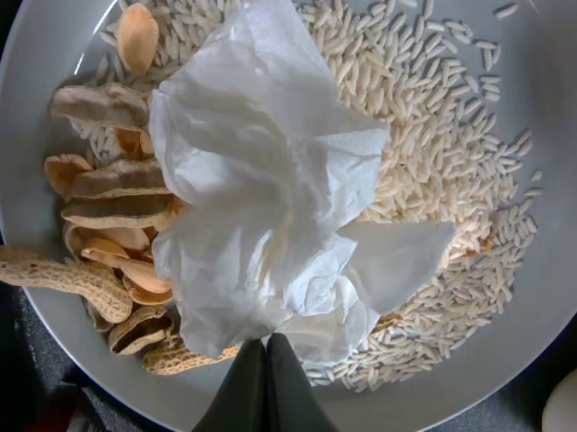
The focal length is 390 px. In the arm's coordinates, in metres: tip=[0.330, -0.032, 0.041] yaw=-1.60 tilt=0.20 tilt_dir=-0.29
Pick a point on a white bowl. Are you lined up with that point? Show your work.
White bowl: at (571, 65)
Where the gripper would land: (260, 285)
Gap right in the picture ~ 0.094 m
Gap up in the picture ~ 0.072 m
Picture right, in the arm's axes = (cos(yaw), sin(yaw)) = (cos(-1.60), sin(-1.60)) = (-0.029, -1.000)
Picture up, in the arm's axes = (-sin(yaw), cos(yaw)) = (1.000, -0.029)
Move = gap right * picture right + gap up * picture up = 0.094 * (-0.029, -1.000) + 0.072 * (1.000, -0.029) = (0.069, -0.096) m
New position = tip + move = (0.330, -0.032) + (0.069, -0.096) = (0.399, -0.128) m
Length of the move = sqrt(0.069**2 + (-0.096)**2) = 0.118 m
Lined up (within 0.02 m)? 0.118 >= 0.02, so no
